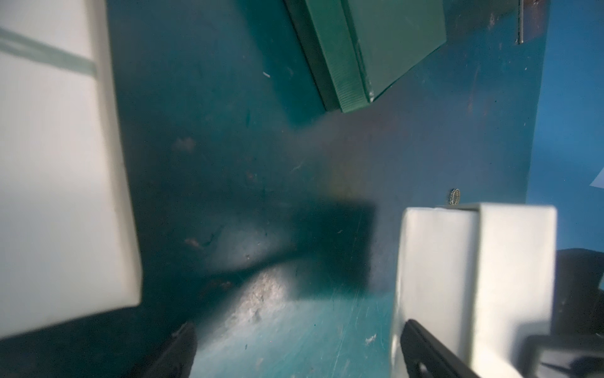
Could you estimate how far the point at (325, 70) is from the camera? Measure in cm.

10.7 cm

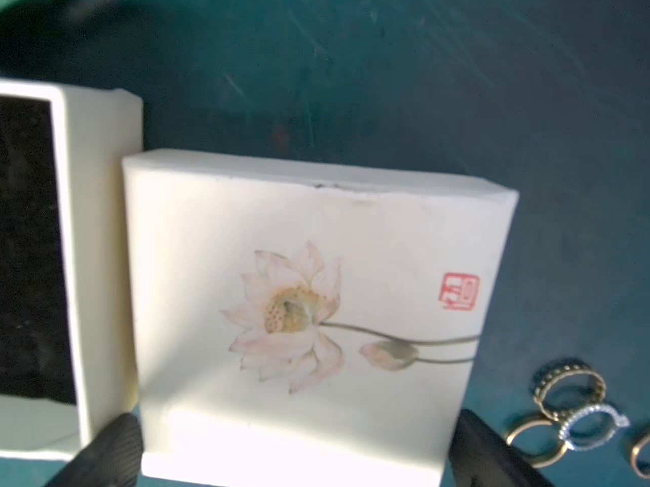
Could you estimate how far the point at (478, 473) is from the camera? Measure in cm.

8.6 cm

